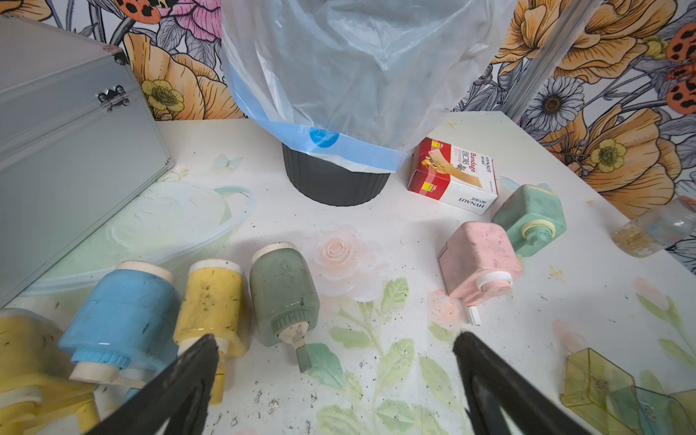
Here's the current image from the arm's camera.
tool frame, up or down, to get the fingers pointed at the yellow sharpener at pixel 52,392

down

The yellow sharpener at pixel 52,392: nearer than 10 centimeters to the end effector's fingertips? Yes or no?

no

